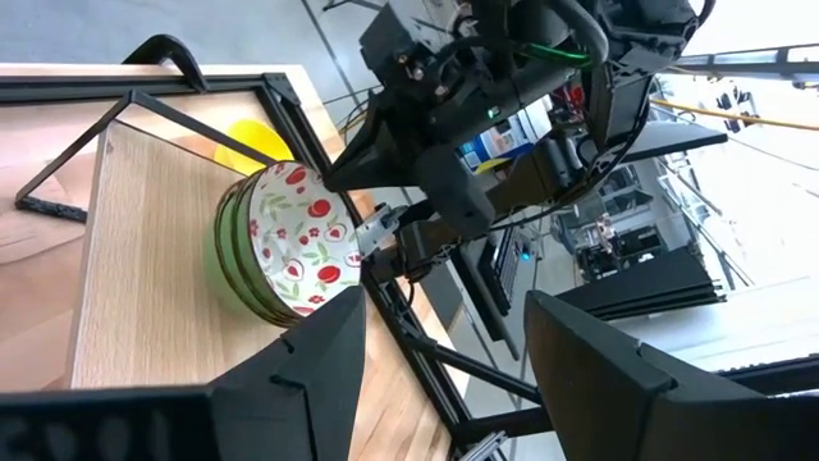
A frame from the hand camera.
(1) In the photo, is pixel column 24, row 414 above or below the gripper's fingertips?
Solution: In the photo, pixel column 24, row 414 is below the gripper's fingertips.
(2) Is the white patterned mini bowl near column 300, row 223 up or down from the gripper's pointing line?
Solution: Move down.
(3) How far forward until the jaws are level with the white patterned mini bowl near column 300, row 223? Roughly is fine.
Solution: Still 0.23m.
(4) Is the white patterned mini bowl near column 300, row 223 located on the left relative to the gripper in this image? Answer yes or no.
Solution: Yes
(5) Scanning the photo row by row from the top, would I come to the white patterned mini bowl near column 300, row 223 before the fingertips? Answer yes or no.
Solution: Yes.
